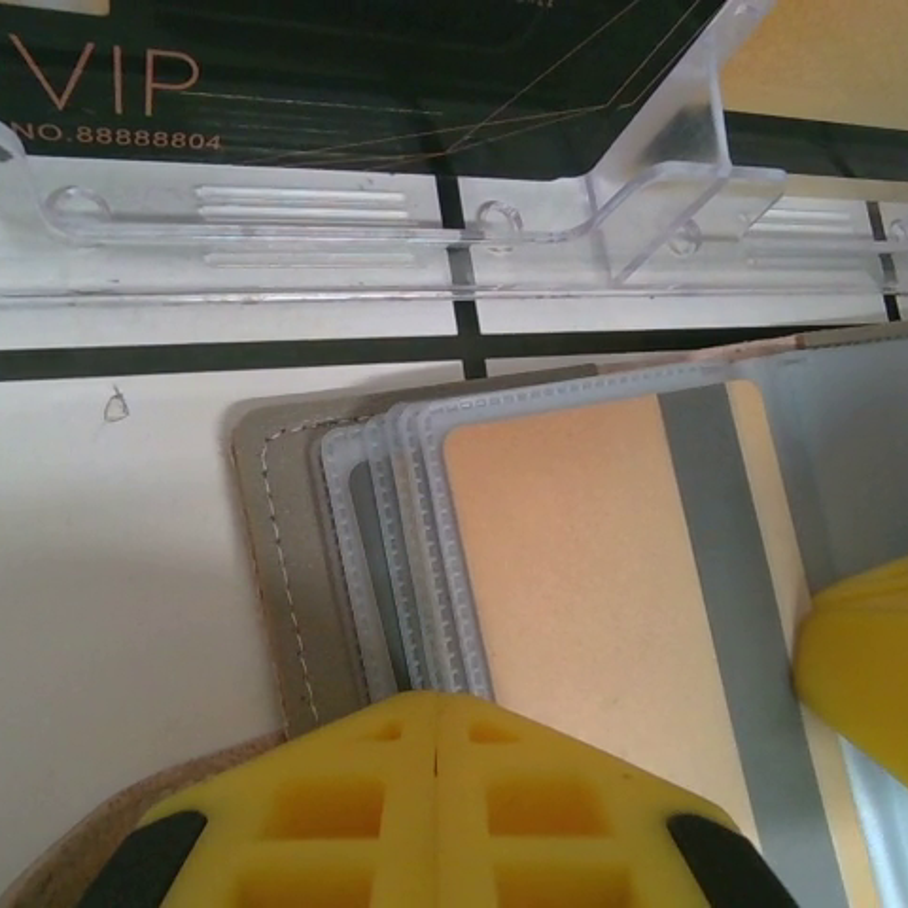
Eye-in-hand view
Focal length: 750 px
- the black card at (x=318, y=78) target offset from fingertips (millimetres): left 15, up 73 and forward 34
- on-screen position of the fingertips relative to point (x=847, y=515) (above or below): below
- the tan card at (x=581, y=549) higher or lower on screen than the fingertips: higher
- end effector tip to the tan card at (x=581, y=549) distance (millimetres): 30
